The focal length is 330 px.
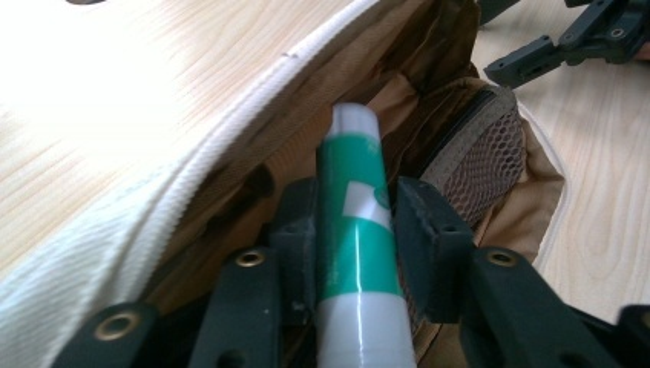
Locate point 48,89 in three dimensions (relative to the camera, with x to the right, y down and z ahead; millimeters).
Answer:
(-196, -67, 234)

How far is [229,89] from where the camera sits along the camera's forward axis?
0.24m

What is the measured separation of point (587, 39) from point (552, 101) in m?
0.05

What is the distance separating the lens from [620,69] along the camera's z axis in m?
0.25

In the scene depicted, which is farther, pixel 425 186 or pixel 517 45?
pixel 517 45

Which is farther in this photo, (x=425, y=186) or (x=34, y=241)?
(x=34, y=241)

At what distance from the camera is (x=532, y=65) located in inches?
8.26

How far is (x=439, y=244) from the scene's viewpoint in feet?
0.24

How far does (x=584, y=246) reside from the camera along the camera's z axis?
171 mm

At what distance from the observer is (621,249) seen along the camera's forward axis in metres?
0.17

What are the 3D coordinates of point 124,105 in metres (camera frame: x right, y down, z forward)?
(-0.137, -0.054, 0.226)

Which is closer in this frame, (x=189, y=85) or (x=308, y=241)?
(x=308, y=241)

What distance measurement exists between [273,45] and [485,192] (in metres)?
0.20

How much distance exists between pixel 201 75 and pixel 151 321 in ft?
0.73

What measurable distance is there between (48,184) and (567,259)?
285 millimetres

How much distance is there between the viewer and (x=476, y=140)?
0.15 metres

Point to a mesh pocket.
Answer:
(483, 164)

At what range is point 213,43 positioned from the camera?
0.876 feet
